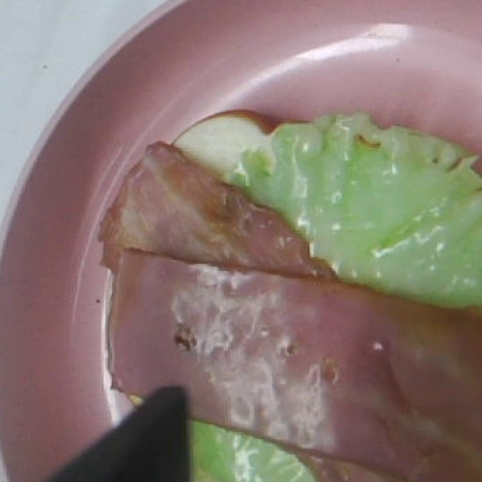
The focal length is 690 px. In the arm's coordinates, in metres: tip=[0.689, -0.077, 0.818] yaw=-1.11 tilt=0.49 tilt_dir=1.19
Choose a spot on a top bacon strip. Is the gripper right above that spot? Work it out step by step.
Top bacon strip: pixel (318, 372)
Going straight down, the gripper lands at: (407, 377)
Error right in the picture ≈ -0.024 m
Error up in the picture ≈ -0.001 m
Picture right, in the arm's axes = (cos(yaw), sin(yaw)) = (cos(-1.11), sin(-1.11)) = (0.445, -0.896)
Picture up, in the arm's axes = (-sin(yaw), cos(yaw)) = (0.896, 0.445)
Move = error right · picture right + error up · picture up = -0.024 · (0.445, -0.896) + (-0.001) · (0.896, 0.445) = (-0.012, 0.021) m
Goal = tip + move = (0.689, -0.077) + (-0.012, 0.021) = (0.677, -0.056) m
Length of the move = √((-0.012)² + 0.021²) = 0.024 m
Lined up (within 0.02 m)? 0.024 ≥ 0.02, so no
